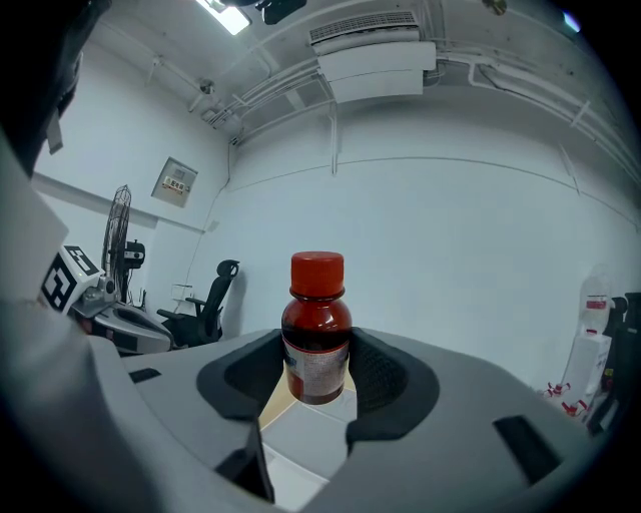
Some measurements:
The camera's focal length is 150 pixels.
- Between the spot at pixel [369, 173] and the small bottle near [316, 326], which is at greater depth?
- the spot at pixel [369, 173]
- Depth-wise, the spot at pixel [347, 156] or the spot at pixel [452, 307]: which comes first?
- the spot at pixel [452, 307]
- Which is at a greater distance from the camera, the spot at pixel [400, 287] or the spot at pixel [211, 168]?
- the spot at pixel [211, 168]
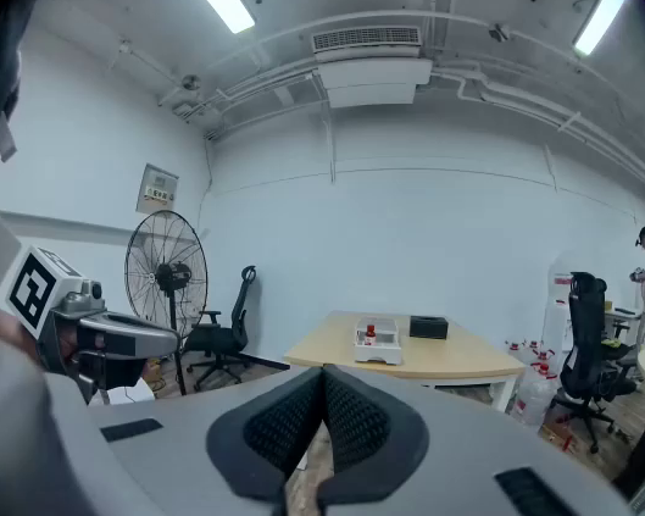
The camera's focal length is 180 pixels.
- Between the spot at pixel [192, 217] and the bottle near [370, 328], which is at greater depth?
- the spot at pixel [192, 217]
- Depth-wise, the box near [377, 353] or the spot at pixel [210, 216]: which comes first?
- the box near [377, 353]
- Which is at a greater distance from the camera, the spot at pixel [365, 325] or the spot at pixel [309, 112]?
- the spot at pixel [309, 112]
